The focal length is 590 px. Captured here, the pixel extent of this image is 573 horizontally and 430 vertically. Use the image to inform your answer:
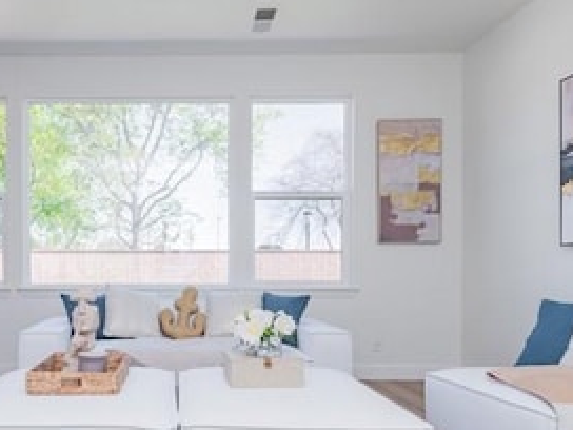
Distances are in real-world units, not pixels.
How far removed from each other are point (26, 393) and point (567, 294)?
336 centimetres

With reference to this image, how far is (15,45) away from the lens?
180 inches

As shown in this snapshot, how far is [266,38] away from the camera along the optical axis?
4.86 meters

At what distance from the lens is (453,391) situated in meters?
3.14

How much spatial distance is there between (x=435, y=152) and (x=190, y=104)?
82.8 inches

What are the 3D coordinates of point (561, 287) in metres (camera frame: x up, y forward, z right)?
(-0.49, 4.19, 1.69)

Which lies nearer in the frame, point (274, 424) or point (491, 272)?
point (274, 424)

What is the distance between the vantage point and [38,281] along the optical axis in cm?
474

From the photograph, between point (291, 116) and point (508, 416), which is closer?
point (508, 416)

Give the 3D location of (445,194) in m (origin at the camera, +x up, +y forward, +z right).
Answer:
(0.14, 5.42, 1.27)

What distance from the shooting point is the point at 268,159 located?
17.2ft

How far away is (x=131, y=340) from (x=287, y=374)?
1664mm

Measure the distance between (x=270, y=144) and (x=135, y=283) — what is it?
65.8 inches

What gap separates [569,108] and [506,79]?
0.86 meters

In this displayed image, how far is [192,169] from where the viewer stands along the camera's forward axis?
510 centimetres

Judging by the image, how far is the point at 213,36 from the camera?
4701 mm

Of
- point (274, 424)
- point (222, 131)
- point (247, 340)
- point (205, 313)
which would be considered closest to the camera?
point (274, 424)

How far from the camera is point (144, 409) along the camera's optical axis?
7.05ft

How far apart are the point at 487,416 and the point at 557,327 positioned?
891 mm

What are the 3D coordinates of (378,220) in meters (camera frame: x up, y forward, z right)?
(-0.07, 5.30, 0.72)

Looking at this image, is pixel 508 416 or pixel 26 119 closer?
pixel 508 416

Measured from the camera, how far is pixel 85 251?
4840 mm

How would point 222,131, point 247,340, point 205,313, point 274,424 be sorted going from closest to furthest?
point 274,424 → point 247,340 → point 205,313 → point 222,131
